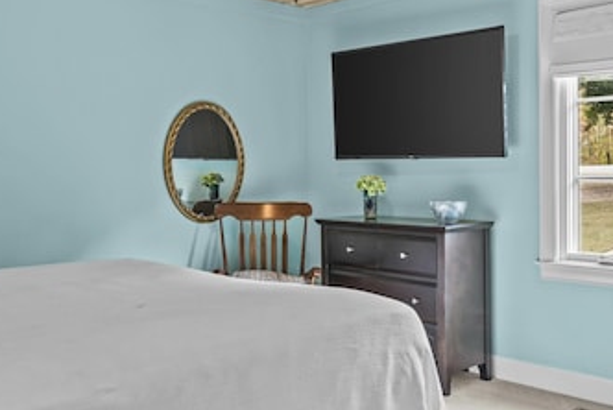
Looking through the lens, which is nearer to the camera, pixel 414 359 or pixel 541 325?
pixel 414 359

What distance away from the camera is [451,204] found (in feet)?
14.2

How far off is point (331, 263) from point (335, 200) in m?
0.77

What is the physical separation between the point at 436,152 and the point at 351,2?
53.7 inches

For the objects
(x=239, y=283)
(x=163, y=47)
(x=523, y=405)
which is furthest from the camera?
(x=163, y=47)

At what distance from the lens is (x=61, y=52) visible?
414cm

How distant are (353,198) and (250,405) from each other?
3.33 metres

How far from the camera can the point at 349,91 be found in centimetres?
504

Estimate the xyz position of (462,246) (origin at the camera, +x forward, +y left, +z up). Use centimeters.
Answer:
(424, -91, -24)

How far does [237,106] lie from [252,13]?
680 mm

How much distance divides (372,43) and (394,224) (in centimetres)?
146

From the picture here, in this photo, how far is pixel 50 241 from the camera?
4112 mm

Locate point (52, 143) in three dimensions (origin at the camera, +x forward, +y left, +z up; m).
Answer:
(4.11, 1.44, 0.35)

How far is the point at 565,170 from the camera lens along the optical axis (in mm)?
4140

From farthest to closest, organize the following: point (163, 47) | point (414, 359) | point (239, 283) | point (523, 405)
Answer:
point (163, 47) > point (523, 405) > point (239, 283) > point (414, 359)

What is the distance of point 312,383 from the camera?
2227mm

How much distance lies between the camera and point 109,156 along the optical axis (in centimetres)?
437

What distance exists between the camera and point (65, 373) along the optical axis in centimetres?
180

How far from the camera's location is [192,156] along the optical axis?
4789mm

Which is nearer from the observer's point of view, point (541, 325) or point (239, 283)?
point (239, 283)

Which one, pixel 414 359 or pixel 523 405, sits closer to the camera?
pixel 414 359

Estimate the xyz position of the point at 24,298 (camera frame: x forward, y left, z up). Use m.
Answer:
(2.75, 1.07, -0.36)

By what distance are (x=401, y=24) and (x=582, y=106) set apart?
1.37 metres
